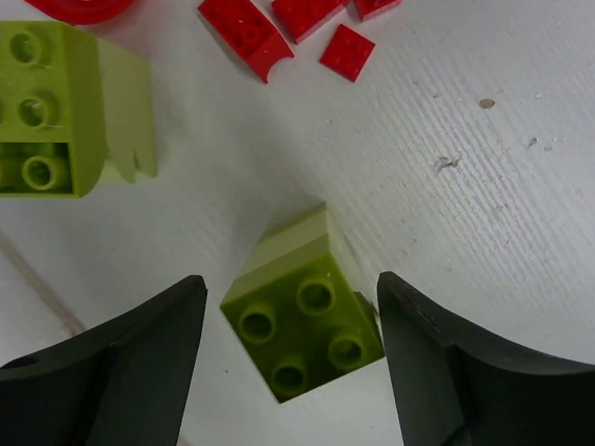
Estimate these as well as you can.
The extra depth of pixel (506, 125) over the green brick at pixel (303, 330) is 62 mm.
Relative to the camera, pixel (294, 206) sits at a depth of 173 mm.
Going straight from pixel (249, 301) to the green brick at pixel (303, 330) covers 15 mm.
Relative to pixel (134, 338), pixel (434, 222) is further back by 82 mm.
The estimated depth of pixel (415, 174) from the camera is 167 mm.
